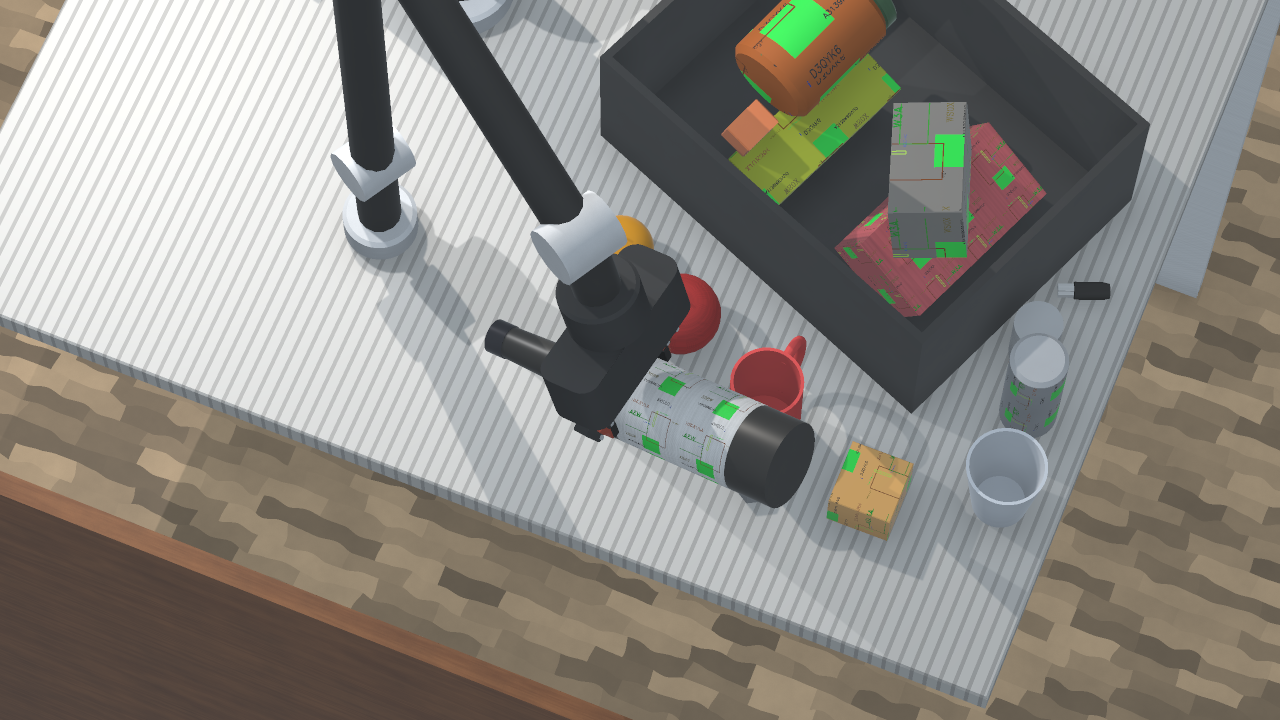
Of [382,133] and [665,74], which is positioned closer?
[382,133]

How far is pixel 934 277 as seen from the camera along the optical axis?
425.0 centimetres

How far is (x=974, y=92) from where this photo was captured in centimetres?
439.1

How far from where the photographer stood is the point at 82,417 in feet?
17.156

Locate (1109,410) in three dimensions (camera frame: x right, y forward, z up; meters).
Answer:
(0.527, 5.237, -0.057)

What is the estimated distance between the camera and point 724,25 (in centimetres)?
440.4

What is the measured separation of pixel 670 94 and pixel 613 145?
0.075 meters

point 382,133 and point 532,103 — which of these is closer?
point 382,133

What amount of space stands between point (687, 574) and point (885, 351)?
26.9cm

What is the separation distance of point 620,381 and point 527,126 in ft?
0.813

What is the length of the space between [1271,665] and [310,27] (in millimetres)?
1392

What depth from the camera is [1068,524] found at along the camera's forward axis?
5.186m

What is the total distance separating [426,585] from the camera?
5157 mm

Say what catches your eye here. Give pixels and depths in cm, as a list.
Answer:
- box [816,131]: 425.8 cm

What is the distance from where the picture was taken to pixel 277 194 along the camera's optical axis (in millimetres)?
4352

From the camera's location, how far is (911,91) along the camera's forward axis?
439.1 centimetres

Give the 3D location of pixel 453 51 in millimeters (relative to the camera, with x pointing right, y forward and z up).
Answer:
(-147, 3672, 243)
